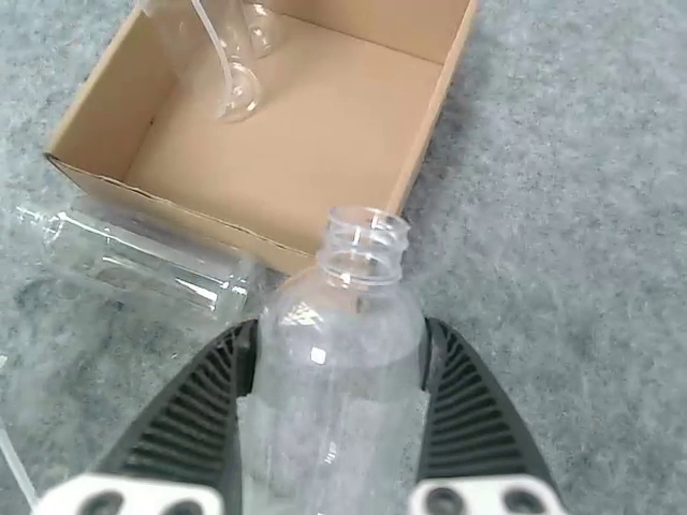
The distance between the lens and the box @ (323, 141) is 0.28 meters.
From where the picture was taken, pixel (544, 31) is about 0.31 meters away.
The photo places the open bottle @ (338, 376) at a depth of 0.13 meters.
